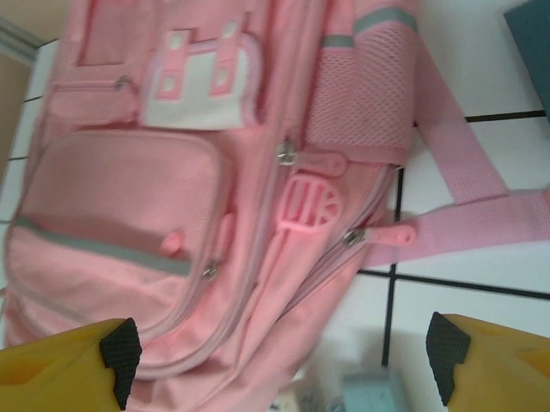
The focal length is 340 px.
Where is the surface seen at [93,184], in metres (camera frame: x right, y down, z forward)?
(-0.149, -0.021, 0.277)

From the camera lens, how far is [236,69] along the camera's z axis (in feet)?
0.739

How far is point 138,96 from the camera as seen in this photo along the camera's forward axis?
27.9 centimetres

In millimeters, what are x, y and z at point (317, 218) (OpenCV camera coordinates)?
(24, 5, 191)

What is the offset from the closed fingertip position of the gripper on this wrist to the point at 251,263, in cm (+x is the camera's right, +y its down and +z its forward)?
(-1.6, -0.2, 11.4)

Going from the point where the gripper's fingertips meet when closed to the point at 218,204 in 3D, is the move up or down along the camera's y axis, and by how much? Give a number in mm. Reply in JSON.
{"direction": "up", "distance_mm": 38}

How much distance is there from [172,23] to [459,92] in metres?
0.228

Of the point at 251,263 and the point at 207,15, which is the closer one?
the point at 251,263

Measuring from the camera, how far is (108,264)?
0.236 metres

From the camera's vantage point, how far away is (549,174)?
0.181 meters

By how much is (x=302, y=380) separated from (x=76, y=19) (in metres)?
0.390

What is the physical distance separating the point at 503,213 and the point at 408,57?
0.102 meters

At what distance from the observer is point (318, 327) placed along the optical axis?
0.215m

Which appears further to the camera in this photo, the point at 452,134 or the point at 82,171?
the point at 82,171

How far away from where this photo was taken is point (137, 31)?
0.991 feet

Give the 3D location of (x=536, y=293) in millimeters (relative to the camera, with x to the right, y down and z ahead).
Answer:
(135, 44, 173)

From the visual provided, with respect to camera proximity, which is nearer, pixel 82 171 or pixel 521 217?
pixel 521 217

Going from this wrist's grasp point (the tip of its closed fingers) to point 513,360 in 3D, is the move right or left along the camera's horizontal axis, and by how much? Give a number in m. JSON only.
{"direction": "right", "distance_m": 0.044}

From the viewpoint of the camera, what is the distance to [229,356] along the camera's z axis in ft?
0.679

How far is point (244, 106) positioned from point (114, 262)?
139 millimetres

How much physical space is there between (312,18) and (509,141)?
0.142 metres

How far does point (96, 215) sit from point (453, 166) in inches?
10.17

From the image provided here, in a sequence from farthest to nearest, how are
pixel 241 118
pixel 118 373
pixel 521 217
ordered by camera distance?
pixel 241 118 → pixel 521 217 → pixel 118 373

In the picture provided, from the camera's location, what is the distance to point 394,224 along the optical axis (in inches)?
8.14

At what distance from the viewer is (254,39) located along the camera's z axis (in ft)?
0.729

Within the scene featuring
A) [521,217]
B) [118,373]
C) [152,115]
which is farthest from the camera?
[152,115]

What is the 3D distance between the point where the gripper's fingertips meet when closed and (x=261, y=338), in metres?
0.119
